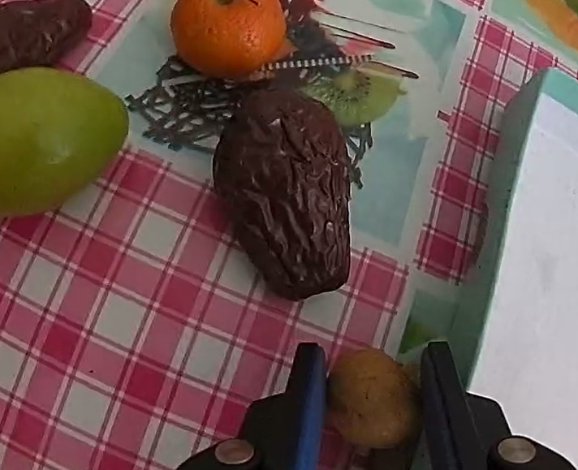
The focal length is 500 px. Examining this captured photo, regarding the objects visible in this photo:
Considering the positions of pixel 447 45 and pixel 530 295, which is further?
pixel 447 45

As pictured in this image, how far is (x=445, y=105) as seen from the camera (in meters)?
0.18

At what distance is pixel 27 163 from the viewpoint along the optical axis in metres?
0.11

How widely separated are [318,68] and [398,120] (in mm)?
34

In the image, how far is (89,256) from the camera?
132 millimetres

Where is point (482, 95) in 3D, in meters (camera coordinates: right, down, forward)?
(0.075, -0.056, 0.181)

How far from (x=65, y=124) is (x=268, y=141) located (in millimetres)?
51

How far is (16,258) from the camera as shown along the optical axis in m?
0.13

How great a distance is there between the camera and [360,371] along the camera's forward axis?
0.12m

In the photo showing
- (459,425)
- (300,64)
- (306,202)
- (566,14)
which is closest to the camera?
(459,425)

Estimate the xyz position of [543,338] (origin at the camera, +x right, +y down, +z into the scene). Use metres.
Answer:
(0.085, 0.036, 0.150)

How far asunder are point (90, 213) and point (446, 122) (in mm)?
126

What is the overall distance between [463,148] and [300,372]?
109 mm

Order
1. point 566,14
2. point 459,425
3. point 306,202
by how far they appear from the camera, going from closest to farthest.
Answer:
point 459,425 → point 306,202 → point 566,14

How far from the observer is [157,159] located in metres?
0.15

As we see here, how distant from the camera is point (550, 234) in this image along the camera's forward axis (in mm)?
164

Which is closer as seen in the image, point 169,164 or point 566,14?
point 169,164

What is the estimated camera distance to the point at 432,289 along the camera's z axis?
0.493 feet

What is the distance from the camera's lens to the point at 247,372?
5.19 inches

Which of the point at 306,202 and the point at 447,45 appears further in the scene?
the point at 447,45

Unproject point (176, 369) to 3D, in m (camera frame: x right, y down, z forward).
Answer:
(-0.031, 0.036, 0.128)

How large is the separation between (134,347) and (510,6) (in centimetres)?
20.8

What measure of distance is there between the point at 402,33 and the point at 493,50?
43 millimetres
